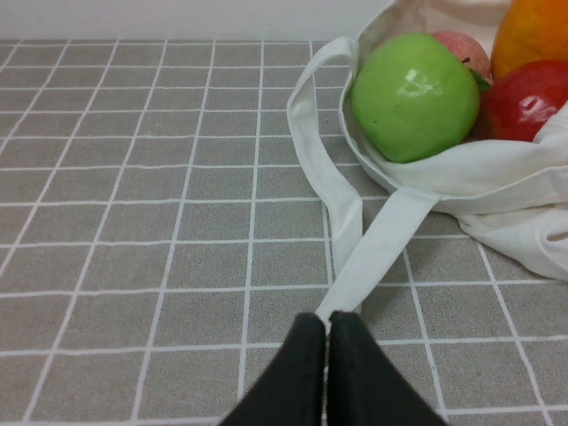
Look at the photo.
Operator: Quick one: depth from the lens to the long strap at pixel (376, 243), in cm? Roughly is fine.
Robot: 29
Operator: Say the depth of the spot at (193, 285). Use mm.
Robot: 309
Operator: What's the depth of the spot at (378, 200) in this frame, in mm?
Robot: 355
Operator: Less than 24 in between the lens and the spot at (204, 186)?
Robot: Yes.
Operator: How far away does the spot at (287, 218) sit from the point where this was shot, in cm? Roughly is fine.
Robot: 35
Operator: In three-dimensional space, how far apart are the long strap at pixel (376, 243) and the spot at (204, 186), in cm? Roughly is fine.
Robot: 14
